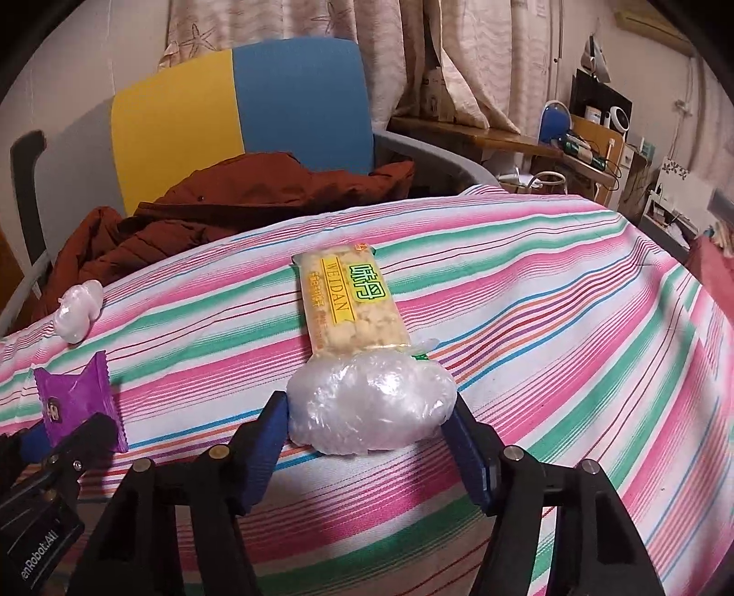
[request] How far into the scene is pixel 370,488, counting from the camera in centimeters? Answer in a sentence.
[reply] The depth is 9.6 centimetres.
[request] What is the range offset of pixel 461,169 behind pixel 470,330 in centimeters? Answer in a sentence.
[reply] The gap is 32.8 centimetres.
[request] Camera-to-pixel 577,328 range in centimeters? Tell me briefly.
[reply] About 16.0 centimetres.
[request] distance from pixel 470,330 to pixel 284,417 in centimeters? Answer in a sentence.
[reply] It comes to 11.4 centimetres.
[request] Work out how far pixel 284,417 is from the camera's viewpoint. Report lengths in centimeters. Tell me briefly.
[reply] 10.1 centimetres from the camera.
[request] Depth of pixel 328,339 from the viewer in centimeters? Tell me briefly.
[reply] Around 13.6 centimetres.
